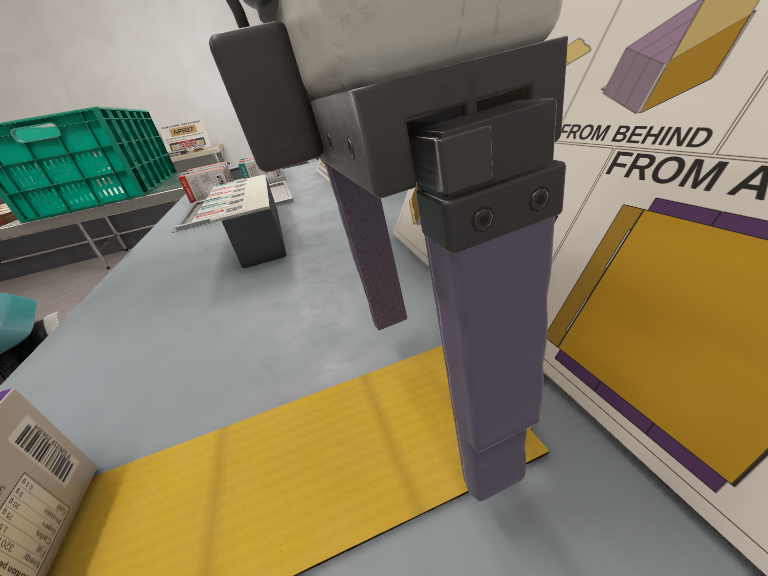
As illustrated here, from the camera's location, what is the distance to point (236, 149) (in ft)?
11.998

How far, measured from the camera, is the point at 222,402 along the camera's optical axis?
9.50 inches

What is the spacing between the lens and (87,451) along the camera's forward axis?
0.223 metres

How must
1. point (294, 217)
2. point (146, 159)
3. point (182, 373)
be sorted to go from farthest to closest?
1. point (146, 159)
2. point (294, 217)
3. point (182, 373)

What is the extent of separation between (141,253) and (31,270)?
448.0 cm

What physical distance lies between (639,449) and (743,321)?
0.238 feet

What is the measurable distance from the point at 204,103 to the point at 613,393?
13.993 feet

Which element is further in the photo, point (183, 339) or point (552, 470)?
point (183, 339)

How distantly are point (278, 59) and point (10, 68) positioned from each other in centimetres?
464.0

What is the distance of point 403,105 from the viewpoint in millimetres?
60

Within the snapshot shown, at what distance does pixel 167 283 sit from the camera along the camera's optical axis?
453 millimetres

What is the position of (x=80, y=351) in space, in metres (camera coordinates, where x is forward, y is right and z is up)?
(0.336, -0.313, -0.066)

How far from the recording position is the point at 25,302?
0.543 m

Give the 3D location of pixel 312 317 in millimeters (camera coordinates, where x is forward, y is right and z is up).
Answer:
(319, -70, -29)

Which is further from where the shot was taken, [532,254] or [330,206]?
[330,206]

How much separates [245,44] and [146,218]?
14.771 feet

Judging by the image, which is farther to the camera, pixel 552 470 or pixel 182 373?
pixel 182 373

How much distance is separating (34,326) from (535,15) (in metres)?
0.759

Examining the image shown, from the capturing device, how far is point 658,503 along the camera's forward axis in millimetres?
145

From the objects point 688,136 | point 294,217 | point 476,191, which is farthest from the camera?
point 294,217

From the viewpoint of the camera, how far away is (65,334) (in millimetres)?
374

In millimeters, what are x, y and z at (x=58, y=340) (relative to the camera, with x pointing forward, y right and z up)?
(364, -364, -59)

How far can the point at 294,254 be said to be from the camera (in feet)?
1.533
